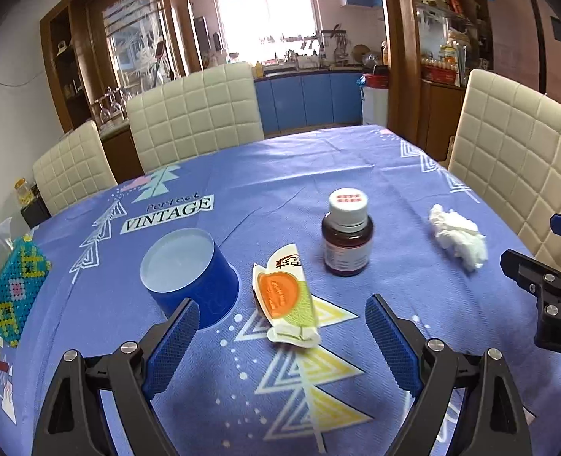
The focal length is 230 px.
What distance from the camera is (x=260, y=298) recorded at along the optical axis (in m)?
0.14

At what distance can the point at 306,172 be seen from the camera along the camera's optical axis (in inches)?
13.79

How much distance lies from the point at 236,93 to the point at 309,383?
0.64m

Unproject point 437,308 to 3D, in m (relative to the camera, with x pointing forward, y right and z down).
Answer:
(0.155, 0.132, 0.066)

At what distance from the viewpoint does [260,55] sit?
2.55 meters

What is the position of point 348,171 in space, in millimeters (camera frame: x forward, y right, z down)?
(336, 102, -86)

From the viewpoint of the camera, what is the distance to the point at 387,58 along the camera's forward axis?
136.5 centimetres

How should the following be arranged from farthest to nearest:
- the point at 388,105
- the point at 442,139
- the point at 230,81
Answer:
the point at 388,105, the point at 442,139, the point at 230,81

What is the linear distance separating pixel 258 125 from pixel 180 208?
38.6 centimetres

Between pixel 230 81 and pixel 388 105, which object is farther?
pixel 388 105

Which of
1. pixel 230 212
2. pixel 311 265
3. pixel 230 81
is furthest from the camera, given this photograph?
pixel 230 81

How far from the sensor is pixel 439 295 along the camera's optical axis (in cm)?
16.4

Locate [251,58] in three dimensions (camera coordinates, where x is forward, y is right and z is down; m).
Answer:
(2.566, -0.396, -2.315)

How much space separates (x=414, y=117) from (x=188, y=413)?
6.389 feet

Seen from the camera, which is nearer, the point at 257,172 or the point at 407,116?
the point at 257,172

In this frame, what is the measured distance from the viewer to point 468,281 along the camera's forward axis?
16.4 cm

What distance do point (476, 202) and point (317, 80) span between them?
2933 mm

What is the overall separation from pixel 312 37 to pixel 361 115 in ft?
4.43

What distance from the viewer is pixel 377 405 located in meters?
0.11

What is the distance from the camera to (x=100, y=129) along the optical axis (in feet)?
3.81

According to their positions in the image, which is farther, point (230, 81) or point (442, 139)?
point (442, 139)

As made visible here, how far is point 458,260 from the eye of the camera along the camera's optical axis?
184 mm

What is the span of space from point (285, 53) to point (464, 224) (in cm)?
338.8
